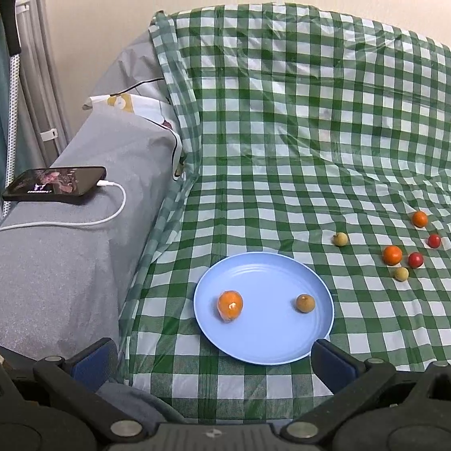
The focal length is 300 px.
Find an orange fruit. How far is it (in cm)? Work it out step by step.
Position in the image: (229, 302)
Edges: (229, 290), (229, 321)
Span in pixels = 321 - 290 = 31 px
Physical span ≈ 4.1 cm
Depth = focal length · physical span / span in pixels = 300 · 4.1 / 31 = 39.7 cm
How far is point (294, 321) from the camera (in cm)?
40.3
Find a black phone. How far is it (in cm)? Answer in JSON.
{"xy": [57, 184], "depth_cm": 35.6}
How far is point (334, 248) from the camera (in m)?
0.519
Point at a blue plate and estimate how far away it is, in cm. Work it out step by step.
Position in the image: (269, 333)
Edges: (194, 299), (333, 317)
Span in pixels = √((333 - 194)² + (317 - 299)²) = 140 px
Physical span ≈ 19.5 cm
Depth = focal length · physical span / span in pixels = 300 · 19.5 / 140 = 41.8 cm
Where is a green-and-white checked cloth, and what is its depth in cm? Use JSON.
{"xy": [319, 124], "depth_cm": 65.8}
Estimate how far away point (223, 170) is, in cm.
68.7
